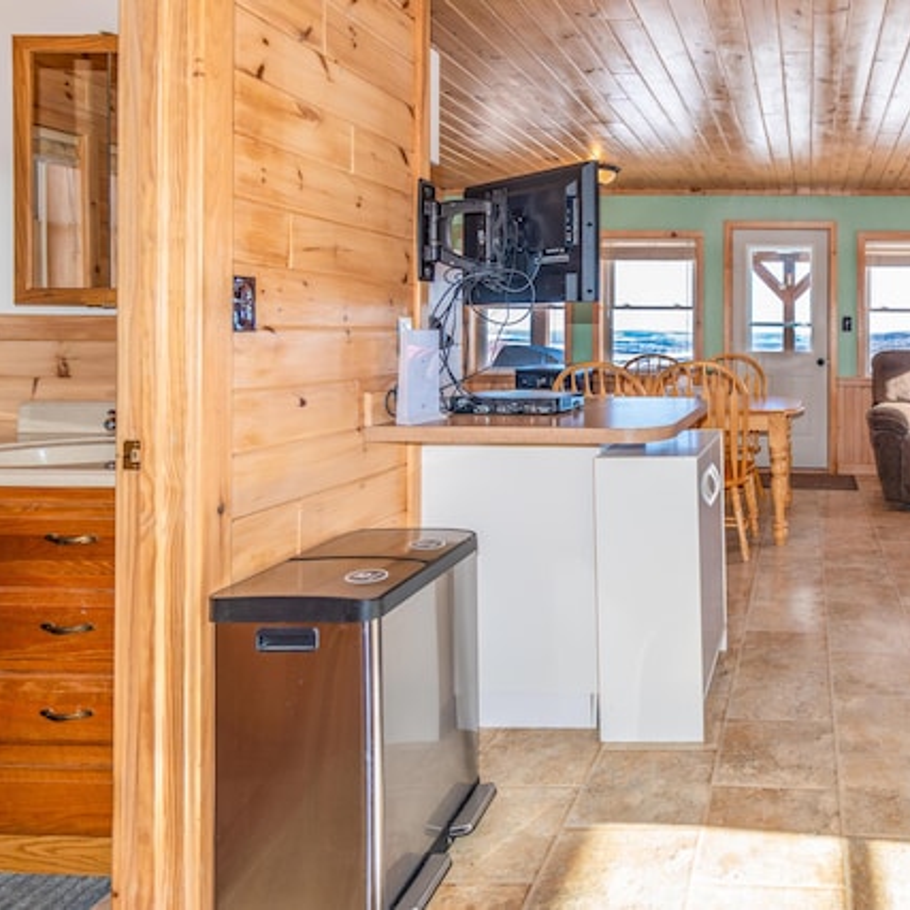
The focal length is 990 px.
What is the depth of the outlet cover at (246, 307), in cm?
177.3
